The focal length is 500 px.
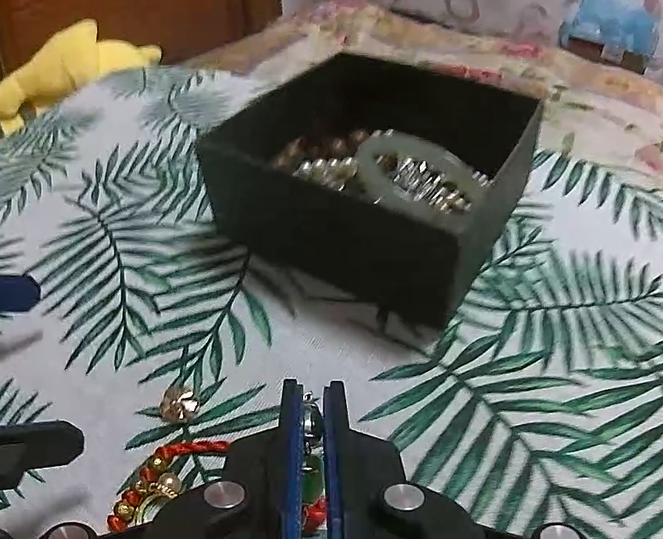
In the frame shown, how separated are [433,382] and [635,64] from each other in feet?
5.969

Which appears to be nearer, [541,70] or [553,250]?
[553,250]

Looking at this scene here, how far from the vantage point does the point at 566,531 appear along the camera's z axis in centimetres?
6.6

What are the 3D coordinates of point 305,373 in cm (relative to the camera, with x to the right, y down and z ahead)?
(-1.0, 4.1, 19.4)

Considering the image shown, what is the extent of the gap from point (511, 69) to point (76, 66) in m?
0.974

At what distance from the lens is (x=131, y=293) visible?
229 mm

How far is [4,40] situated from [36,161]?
666 mm

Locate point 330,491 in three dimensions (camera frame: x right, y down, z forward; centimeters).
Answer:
(0.0, 3.9, 8.3)

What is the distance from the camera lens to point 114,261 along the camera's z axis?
245 mm

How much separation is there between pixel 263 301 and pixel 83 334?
0.284 ft

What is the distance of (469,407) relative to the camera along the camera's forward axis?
0.585 feet

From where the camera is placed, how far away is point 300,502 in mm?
80

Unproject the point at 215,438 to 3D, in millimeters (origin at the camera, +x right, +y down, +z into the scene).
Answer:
(-43, 63, 175)

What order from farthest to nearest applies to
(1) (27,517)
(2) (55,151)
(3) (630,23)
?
(3) (630,23) > (2) (55,151) > (1) (27,517)

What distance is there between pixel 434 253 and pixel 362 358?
53 mm

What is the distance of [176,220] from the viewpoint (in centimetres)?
26.7

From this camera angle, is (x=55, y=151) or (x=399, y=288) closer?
(x=399, y=288)

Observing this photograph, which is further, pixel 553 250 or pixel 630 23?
pixel 630 23

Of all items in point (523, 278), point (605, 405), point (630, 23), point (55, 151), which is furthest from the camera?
point (630, 23)

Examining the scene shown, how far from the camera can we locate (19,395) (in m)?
0.187

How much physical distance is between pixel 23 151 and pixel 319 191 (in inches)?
11.99

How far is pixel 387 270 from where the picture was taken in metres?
0.195

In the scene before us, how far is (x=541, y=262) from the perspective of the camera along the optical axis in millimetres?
230
